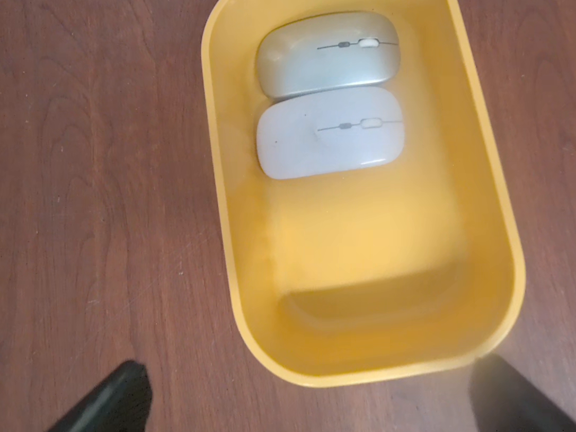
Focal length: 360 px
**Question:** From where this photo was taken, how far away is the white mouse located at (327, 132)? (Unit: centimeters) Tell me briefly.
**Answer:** The estimated depth of the white mouse located at (327, 132) from the camera is 25.8 cm.

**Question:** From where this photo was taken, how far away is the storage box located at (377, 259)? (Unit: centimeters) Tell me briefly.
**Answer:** The estimated depth of the storage box located at (377, 259) from the camera is 26.5 cm.

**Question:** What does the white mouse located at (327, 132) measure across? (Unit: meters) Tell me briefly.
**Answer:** The physical width of the white mouse located at (327, 132) comes out to 0.057 m.

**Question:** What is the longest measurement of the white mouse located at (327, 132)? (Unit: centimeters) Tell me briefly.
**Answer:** Measured end to end, the white mouse located at (327, 132) is approximately 11.0 cm.

